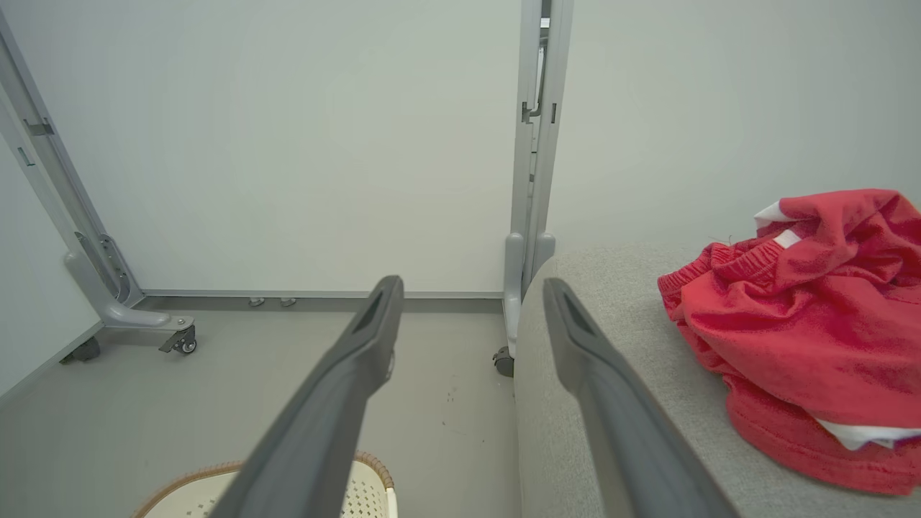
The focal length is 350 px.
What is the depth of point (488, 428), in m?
0.625
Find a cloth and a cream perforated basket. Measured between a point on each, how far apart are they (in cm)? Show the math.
Cloth: pixel (794, 303), depth ≈ 21.6 cm
Cream perforated basket: pixel (187, 498), depth ≈ 40.8 cm
Difference across the image ≈ 60.0 cm
Depth difference = 40.8 - 21.6 = 19.2 cm
Distance = √(difference across the image² + depth difference²) = √(60.0² + 19.2²) = 63.0 cm
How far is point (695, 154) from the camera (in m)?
0.672
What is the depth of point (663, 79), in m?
0.615
